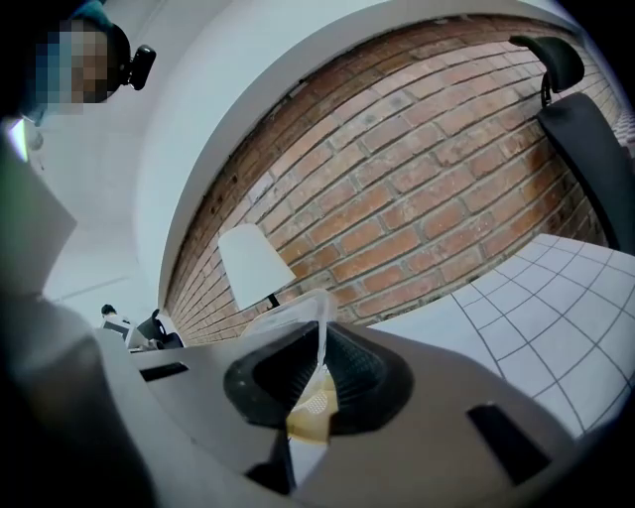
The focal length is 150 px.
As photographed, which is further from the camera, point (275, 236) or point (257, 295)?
point (275, 236)

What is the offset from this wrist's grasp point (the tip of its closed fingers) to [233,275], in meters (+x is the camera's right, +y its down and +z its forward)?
(-0.188, 0.001, 0.202)

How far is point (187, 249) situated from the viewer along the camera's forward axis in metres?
0.756

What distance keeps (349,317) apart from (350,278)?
12.6cm

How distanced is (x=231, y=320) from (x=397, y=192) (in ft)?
2.959

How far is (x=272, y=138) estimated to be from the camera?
39.4 cm

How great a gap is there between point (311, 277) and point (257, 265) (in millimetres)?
174

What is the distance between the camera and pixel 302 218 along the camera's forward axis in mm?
411

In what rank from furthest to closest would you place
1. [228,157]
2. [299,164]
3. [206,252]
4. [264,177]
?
[206,252]
[228,157]
[264,177]
[299,164]

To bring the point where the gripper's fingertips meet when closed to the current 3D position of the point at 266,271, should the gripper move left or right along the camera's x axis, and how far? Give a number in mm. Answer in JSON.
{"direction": "left", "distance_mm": 109}

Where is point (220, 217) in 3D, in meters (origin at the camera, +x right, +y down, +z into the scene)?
(-0.418, -0.141, 0.555)

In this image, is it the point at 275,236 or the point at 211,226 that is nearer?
the point at 275,236

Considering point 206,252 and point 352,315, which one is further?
point 206,252

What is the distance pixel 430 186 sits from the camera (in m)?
0.274

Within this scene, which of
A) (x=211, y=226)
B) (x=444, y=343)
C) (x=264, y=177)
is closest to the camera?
(x=444, y=343)

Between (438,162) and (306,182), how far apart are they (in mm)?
328

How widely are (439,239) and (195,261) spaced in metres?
1.093

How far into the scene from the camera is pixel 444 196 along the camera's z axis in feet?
0.873

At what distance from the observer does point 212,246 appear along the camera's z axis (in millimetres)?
618

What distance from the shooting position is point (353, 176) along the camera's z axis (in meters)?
0.335

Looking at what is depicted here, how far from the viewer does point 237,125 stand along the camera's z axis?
334 millimetres

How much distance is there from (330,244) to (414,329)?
0.917 ft

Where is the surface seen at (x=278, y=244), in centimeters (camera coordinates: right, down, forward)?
(-13.2, -2.1, 46.0)

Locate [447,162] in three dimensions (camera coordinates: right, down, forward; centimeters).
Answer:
(28.5, -19.9, 24.5)

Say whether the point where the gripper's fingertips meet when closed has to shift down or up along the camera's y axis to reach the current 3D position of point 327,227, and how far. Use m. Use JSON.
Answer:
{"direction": "up", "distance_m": 0.115}

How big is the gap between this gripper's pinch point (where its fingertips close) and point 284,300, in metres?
0.425

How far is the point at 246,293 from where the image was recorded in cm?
29.3
